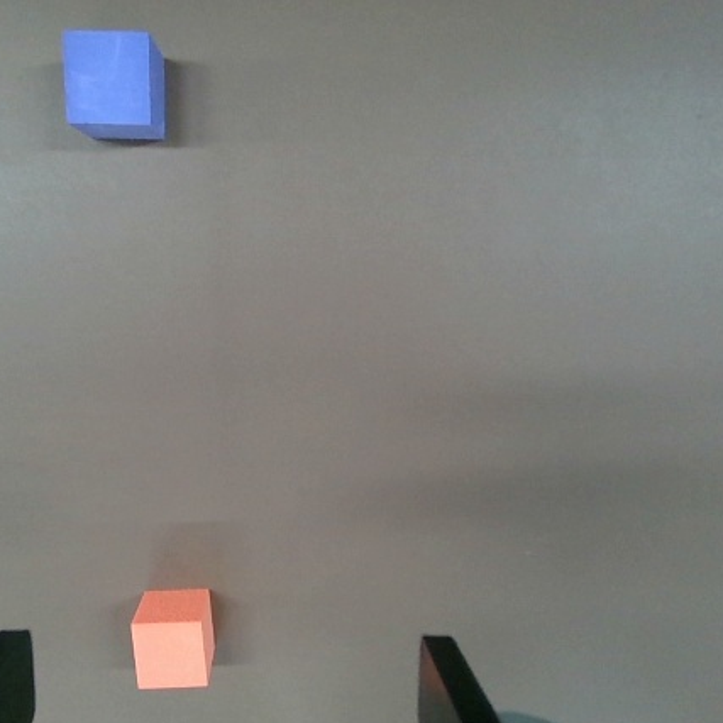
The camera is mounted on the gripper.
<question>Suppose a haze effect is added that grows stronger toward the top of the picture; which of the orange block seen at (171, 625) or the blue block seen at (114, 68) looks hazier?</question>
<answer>The blue block.</answer>
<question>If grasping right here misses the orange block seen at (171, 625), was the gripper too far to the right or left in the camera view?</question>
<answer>Right.</answer>
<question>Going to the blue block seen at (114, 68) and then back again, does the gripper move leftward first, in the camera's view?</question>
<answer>Yes.</answer>
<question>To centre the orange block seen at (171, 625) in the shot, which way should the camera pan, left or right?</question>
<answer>Left.</answer>
